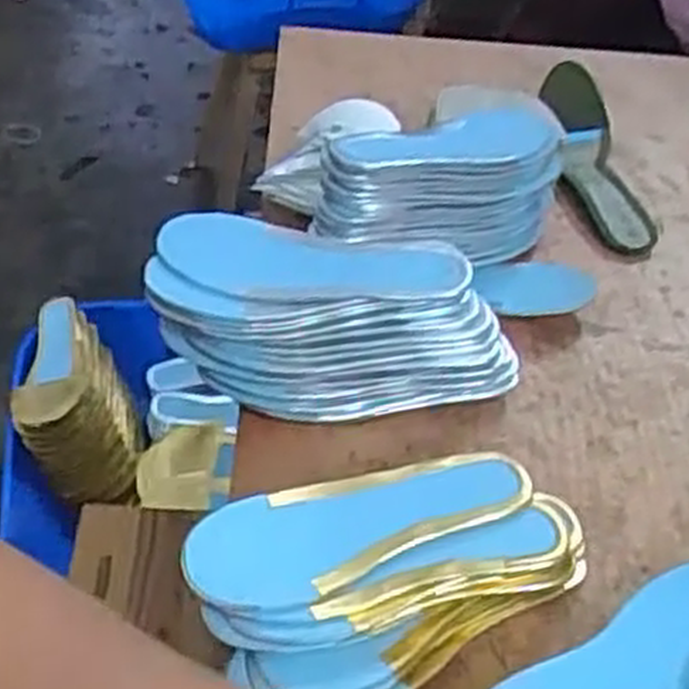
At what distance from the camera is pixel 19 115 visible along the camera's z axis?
2.38m

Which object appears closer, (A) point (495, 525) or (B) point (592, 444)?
(A) point (495, 525)

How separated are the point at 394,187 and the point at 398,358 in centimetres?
18.1

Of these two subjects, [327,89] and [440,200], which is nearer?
[440,200]

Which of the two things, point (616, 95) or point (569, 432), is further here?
point (616, 95)

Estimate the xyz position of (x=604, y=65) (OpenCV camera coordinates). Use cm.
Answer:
(33.0, -35.4, 136.3)

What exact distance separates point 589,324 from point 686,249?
17.8 cm

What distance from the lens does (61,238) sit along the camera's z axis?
2.12 metres

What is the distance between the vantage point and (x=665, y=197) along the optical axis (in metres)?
1.17

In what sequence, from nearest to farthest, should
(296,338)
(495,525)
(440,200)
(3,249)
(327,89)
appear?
1. (495,525)
2. (296,338)
3. (440,200)
4. (327,89)
5. (3,249)

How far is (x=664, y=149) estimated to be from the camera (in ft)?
4.05

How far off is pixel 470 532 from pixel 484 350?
16.6 cm

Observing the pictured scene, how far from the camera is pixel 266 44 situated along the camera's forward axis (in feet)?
5.87

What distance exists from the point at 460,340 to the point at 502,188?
218 mm

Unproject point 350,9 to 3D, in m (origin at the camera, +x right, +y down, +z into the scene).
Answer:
(0.010, -0.567, 1.777)

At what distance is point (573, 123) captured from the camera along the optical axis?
1.19 meters

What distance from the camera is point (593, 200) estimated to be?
114.3 centimetres

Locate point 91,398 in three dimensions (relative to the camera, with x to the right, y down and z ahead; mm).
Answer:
(-365, 78, 1518)

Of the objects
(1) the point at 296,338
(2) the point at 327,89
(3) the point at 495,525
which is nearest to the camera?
(3) the point at 495,525

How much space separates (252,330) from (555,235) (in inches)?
16.57

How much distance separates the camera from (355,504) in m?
0.75

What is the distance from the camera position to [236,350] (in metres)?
0.83

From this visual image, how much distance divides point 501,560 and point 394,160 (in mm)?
369
